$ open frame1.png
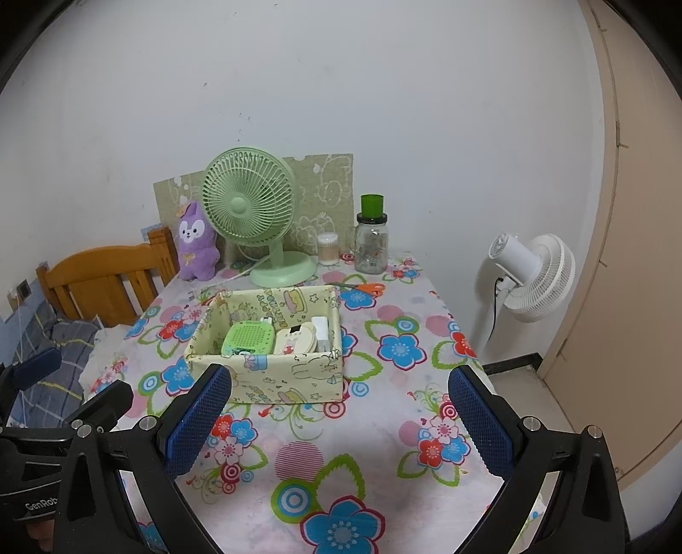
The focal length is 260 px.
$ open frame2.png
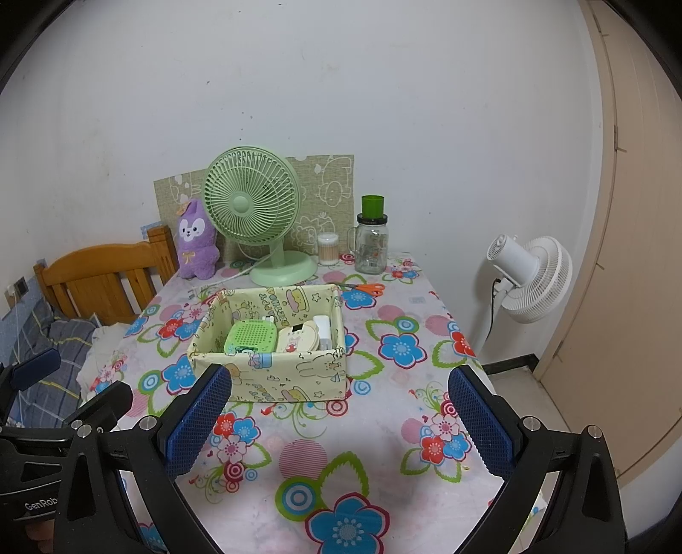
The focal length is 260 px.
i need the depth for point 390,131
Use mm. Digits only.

592

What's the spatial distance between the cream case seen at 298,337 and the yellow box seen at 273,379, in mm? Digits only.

87

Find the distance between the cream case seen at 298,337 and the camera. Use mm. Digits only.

371

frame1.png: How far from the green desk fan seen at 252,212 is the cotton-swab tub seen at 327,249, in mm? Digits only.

247

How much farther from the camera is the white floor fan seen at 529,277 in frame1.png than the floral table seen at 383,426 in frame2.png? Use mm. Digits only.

313

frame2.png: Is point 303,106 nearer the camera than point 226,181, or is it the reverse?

point 226,181

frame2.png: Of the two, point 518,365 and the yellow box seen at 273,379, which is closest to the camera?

yellow box seen at 273,379

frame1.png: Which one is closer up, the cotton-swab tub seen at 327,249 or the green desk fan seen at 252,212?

green desk fan

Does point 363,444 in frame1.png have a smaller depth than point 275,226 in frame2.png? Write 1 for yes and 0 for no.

1

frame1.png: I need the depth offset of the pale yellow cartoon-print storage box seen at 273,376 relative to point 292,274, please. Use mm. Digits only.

-320

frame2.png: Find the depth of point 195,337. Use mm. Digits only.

302

